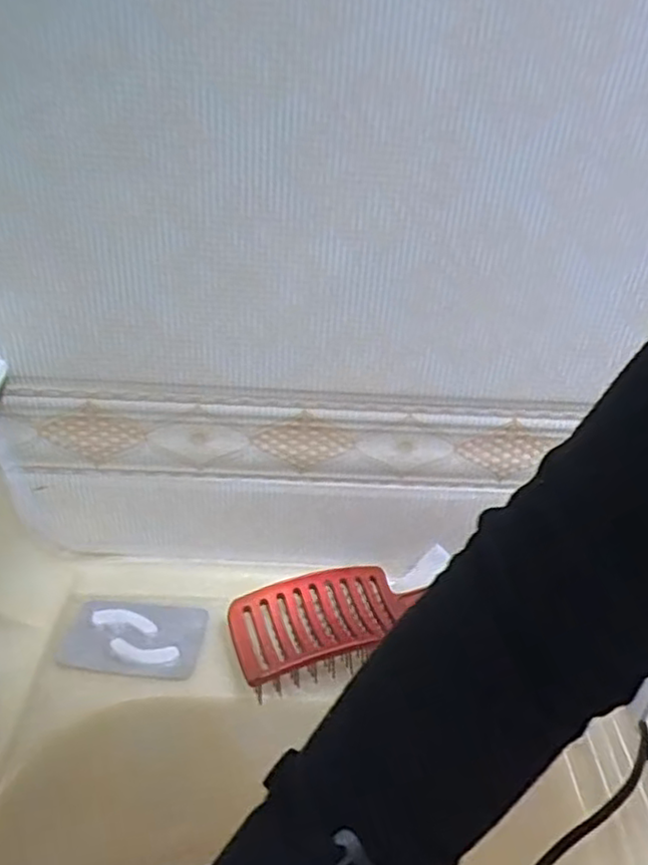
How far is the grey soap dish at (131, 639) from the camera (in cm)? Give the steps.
Opposite edges: (66, 631), (202, 645)
Physical size ≈ 9.8 cm
Apparent size = √((202 − 66)² + (645 − 631)²) = 137 px
Focal length ≈ 690 px
Depth = focal length × physical size / apparent size = 690 × 9.8 / 137 = 49.4 cm
